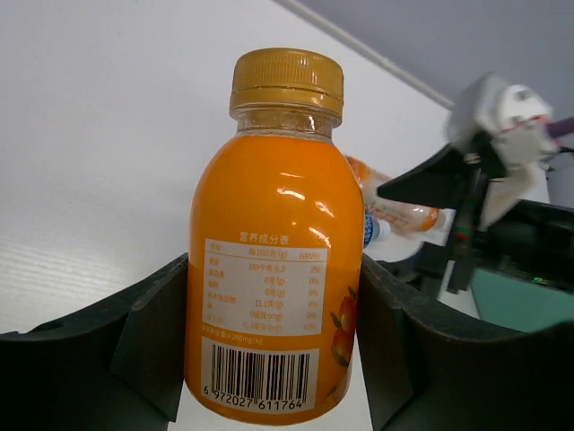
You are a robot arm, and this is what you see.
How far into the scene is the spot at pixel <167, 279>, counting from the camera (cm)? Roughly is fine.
11
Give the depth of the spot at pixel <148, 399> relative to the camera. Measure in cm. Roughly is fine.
9
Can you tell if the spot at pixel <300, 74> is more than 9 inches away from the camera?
no
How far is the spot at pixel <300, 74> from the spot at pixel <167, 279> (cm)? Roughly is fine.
8
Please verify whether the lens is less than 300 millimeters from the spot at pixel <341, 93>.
yes
